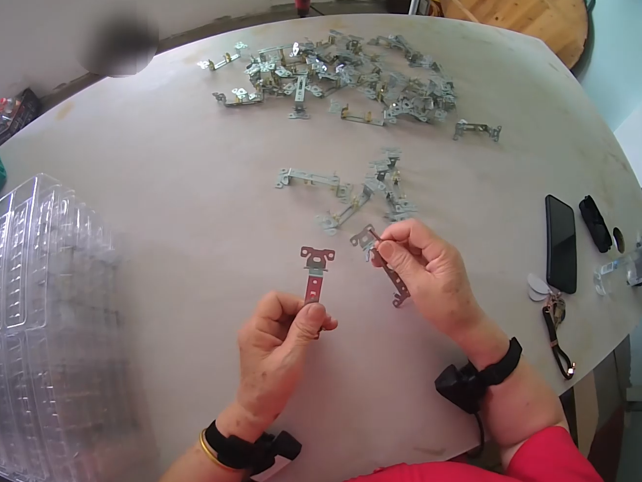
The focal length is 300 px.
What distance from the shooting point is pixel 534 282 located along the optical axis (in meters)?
0.385

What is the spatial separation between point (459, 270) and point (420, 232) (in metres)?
0.056

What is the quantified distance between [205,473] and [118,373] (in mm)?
156

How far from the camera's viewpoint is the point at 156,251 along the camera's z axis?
1.290ft

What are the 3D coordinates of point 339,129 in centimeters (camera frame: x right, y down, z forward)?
(3.3, -17.8, 46.0)

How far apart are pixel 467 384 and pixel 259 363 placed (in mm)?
228

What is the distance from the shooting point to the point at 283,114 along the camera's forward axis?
476 mm

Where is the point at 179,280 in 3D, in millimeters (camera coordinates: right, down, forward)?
(-194, 53, 379)

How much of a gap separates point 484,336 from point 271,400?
0.224m

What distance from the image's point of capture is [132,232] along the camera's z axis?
40.2cm

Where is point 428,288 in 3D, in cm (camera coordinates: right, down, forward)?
(10.6, 4.5, 28.0)

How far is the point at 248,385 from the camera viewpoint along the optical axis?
253 millimetres

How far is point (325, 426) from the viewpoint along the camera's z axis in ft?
1.033

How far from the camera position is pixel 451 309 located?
271 millimetres

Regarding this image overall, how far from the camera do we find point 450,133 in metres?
0.465

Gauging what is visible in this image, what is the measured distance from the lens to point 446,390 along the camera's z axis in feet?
0.948

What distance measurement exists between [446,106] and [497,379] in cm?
45.1

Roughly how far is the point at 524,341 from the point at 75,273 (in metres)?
0.604

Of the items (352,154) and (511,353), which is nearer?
(511,353)
